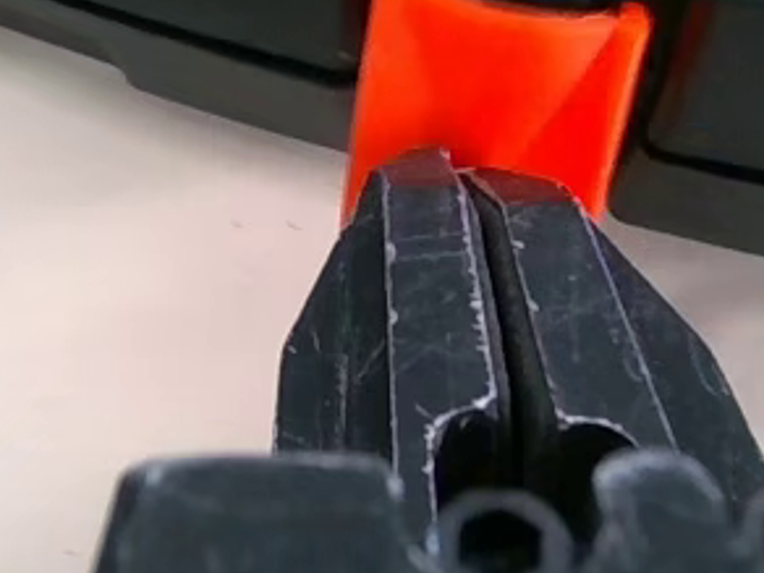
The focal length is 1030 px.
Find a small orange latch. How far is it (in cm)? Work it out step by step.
Position in the image: (516, 87)
Edge pixels: (358, 81), (624, 125)
Size in the image = √((624 − 358)² + (125 − 81)²) = 270 px
Real size ≈ 2.9 cm
Distance = focal length × real size / size in the image = 1030 × 2.9 / 270 = 11.1 cm
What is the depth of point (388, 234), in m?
0.08
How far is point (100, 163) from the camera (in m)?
0.16
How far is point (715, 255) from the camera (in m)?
0.14
